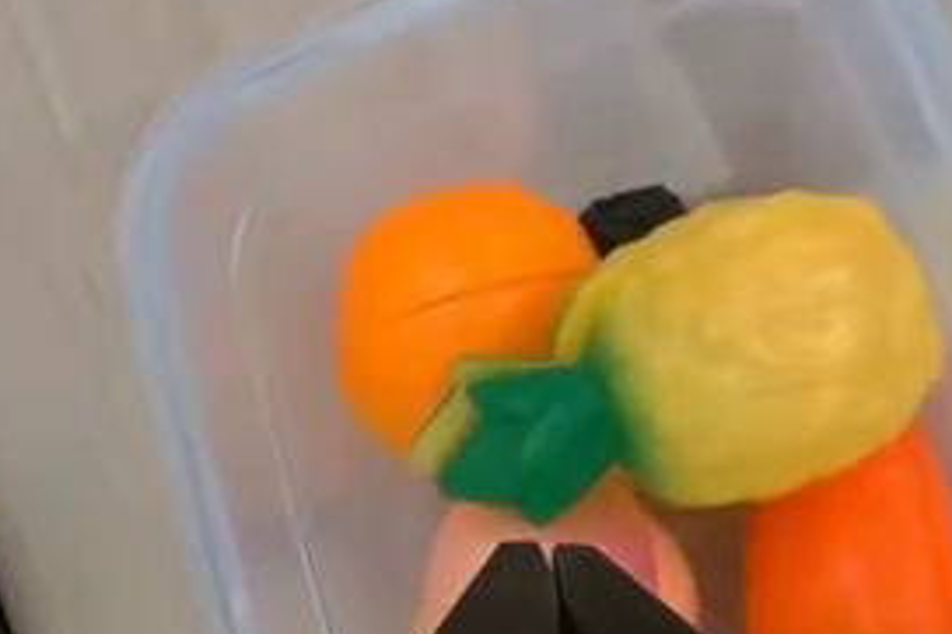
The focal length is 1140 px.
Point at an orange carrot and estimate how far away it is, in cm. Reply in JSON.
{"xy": [855, 583], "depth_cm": 18.2}
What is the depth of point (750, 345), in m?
0.161
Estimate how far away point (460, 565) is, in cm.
19.6
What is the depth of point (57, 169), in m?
0.285
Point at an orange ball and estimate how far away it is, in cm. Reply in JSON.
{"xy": [439, 302], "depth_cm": 19.6}
